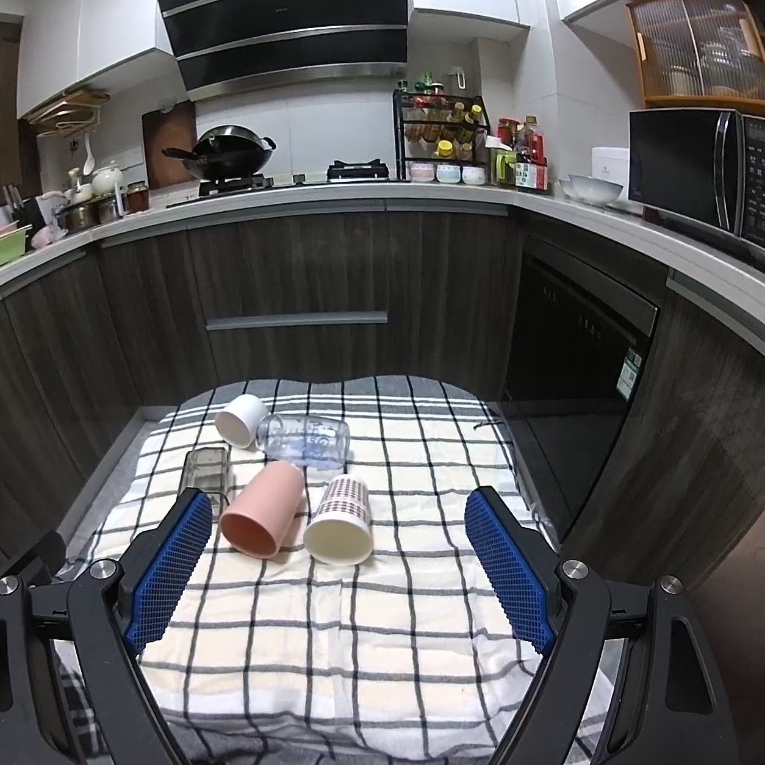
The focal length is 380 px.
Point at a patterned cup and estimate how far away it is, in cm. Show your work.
Position in the image: (340, 520)
Edges: (310, 519), (371, 519)
Span in pixels = 371 - 310 = 61 px
True span ≈ 6.2 cm
Distance = focal length · true span / span in pixels = 380 · 6.2 / 61 = 38.6 cm
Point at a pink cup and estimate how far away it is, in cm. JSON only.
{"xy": [263, 509], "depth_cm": 37.6}
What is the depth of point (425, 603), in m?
0.332
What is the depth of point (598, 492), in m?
0.589
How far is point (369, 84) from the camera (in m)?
1.121
